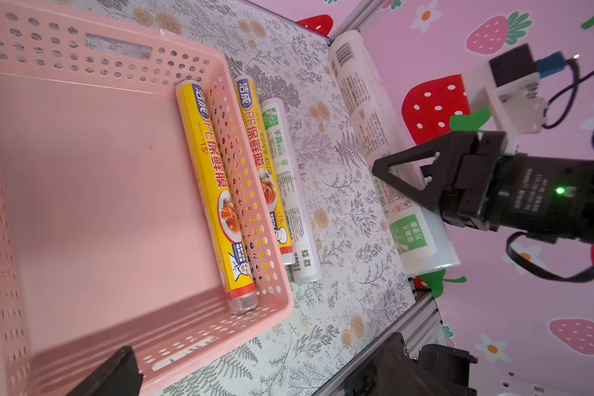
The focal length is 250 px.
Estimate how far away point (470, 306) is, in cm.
57.3
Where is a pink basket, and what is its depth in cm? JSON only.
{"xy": [99, 268], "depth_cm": 27.0}
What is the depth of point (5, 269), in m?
0.194
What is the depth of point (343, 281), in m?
0.473
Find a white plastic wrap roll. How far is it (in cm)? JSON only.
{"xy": [306, 270], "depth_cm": 37.4}
